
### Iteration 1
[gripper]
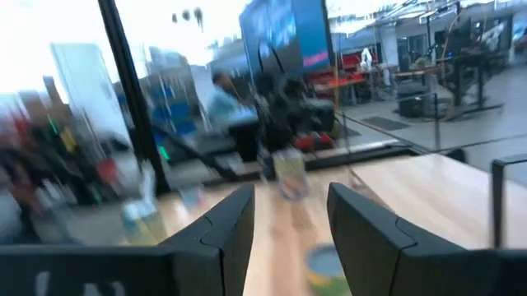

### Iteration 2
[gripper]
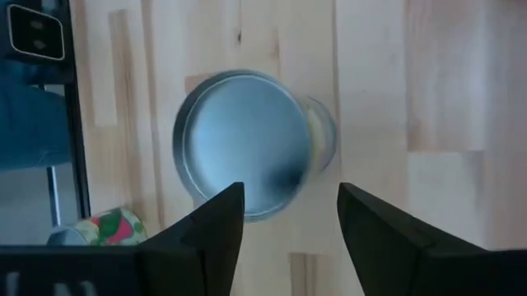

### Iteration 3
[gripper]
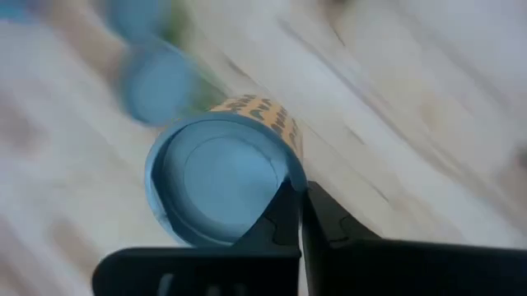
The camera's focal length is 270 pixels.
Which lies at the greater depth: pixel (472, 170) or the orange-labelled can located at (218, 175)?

pixel (472, 170)

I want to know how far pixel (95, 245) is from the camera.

roughly 28.6 cm

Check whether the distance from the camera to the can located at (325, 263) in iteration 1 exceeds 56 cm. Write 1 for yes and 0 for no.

0

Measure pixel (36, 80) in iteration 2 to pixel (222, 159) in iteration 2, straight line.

roughly 29.0 cm

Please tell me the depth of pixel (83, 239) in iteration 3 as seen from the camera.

roughly 28.8 cm

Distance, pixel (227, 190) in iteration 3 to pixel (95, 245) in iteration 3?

roughly 25.8 cm

